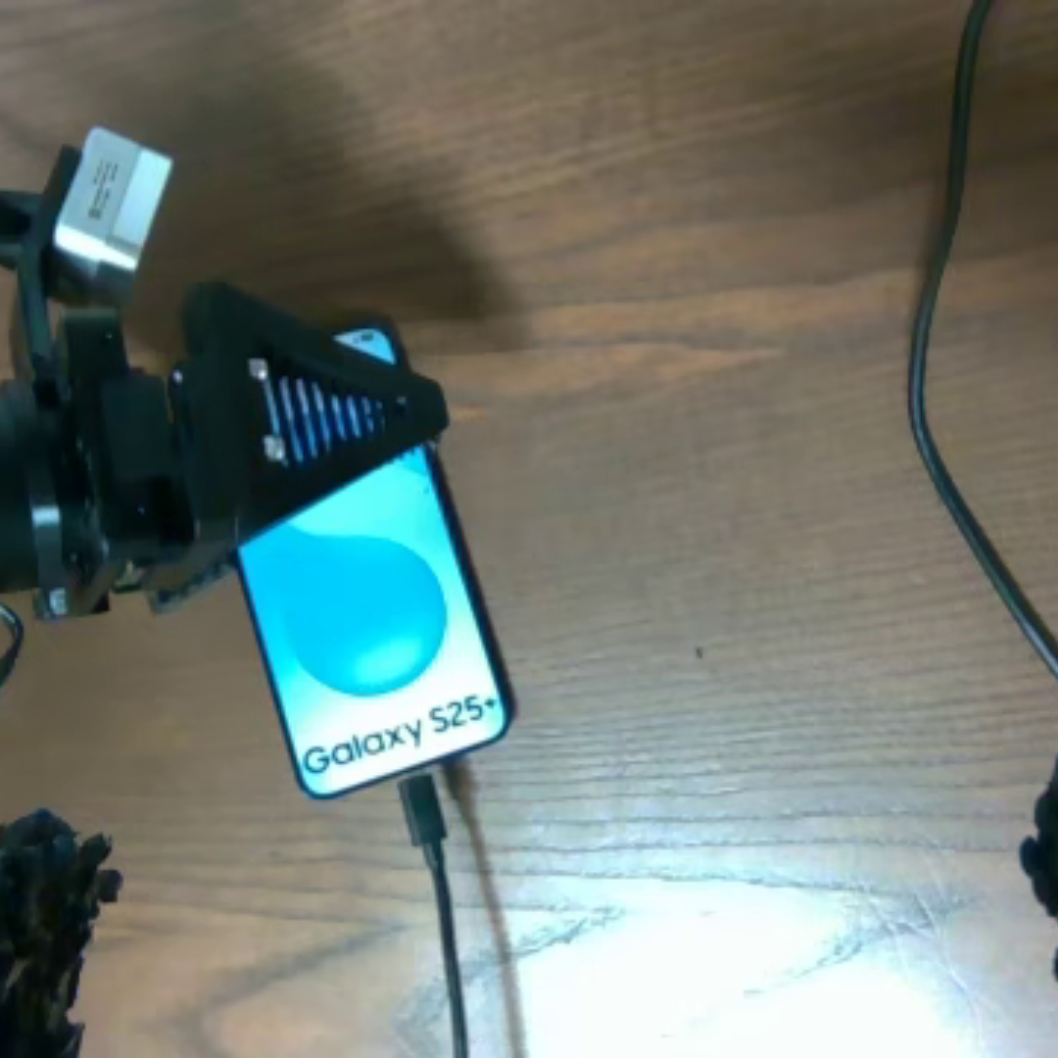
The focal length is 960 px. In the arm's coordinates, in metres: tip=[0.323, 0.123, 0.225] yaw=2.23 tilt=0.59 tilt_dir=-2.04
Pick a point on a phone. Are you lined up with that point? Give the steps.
Phone: pixel (392, 692)
Spot straight below the gripper: (722, 699)
Gap right in the picture ≈ -0.111 m
Gap up in the picture ≈ 0.000 m
Picture right, in the arm's axes = (cos(yaw), sin(yaw)) = (cos(2.23), sin(2.23)) = (-0.612, 0.790)
Picture up, in the arm's axes = (-sin(yaw), cos(yaw)) = (-0.790, -0.612)
Move = gap right × picture right + gap up × picture up = -0.111 × (-0.612, 0.790) + 0.000 × (-0.790, -0.612) = (0.068, -0.088) m
Goal = tip + move = (0.323, 0.123) + (0.068, -0.088) = (0.391, 0.035) m
Distance to move = √(0.068² + (-0.088)²) = 0.111 m
Lined up (within 0.02 m)? 0.111 ≥ 0.02, so no
